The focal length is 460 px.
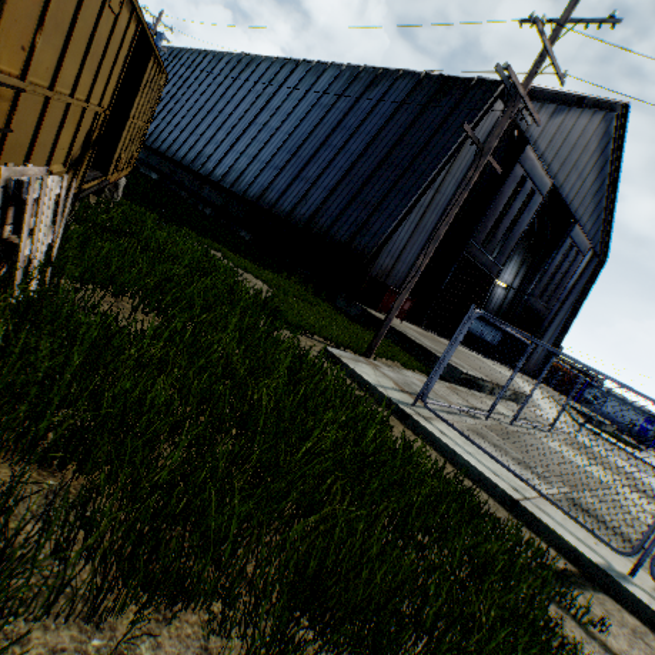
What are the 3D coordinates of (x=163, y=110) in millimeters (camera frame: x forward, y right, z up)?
(35567, -13554, 17989)

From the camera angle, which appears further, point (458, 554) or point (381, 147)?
point (381, 147)

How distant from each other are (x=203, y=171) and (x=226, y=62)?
38.9ft

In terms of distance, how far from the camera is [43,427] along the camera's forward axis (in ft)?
8.41

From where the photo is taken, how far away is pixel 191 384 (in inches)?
171

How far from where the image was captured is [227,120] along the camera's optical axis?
2936cm

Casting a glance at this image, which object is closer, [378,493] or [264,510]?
[264,510]

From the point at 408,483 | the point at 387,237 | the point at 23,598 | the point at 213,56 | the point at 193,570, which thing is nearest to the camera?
the point at 23,598

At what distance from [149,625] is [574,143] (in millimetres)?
29850

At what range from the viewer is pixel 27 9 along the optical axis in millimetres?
3308

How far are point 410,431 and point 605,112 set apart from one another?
27154 mm

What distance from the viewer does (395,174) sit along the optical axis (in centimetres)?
1970

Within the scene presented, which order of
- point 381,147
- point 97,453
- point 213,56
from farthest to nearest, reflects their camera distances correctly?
point 213,56 → point 381,147 → point 97,453

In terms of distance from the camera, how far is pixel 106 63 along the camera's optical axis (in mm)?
6217

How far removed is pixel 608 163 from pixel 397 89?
640 inches

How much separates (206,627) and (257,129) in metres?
28.4

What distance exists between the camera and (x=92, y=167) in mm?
10007

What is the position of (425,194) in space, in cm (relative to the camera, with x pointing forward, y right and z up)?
(1952, 420, 576)

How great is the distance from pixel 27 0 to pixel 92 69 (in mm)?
2675

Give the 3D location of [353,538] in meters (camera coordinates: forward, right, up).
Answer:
(3.70, 0.19, -1.61)

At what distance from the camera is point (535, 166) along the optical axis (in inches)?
937

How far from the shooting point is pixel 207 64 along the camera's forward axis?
34887 mm
